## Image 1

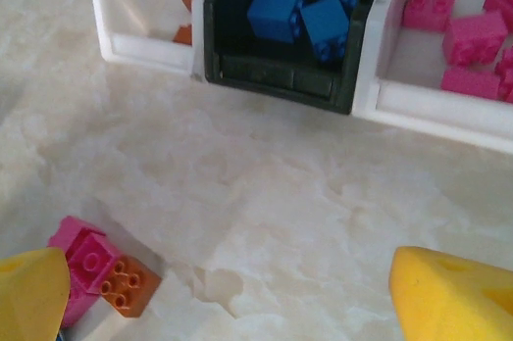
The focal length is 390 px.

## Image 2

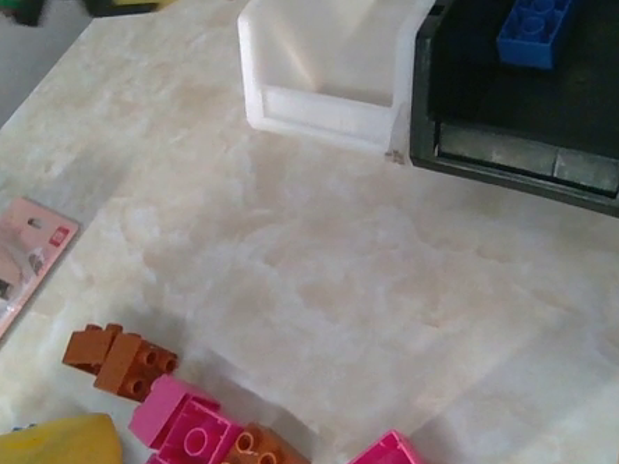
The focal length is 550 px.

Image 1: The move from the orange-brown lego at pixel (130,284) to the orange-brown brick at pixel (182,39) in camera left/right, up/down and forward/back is 29 mm to the right, 189 mm up and 72 mm forward.
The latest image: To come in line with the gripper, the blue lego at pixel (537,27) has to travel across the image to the left.
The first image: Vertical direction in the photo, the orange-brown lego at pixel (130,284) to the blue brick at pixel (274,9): up.
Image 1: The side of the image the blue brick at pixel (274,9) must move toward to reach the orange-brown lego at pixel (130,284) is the left.
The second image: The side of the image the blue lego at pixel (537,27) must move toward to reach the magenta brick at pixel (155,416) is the left.
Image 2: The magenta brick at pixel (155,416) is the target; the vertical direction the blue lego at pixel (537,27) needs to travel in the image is down.
